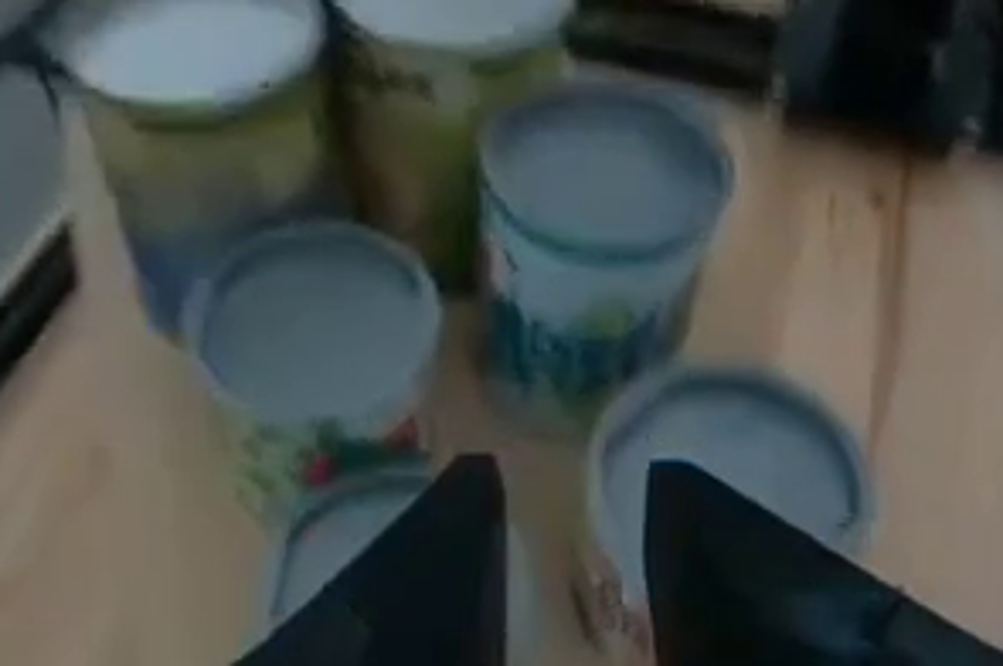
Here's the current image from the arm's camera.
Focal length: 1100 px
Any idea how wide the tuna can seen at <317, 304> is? approximately 5.8 cm
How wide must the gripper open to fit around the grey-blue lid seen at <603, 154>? approximately 6.2 cm
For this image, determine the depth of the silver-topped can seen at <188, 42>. approximately 28.0 cm
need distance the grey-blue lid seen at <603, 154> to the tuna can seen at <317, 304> approximately 8.3 cm
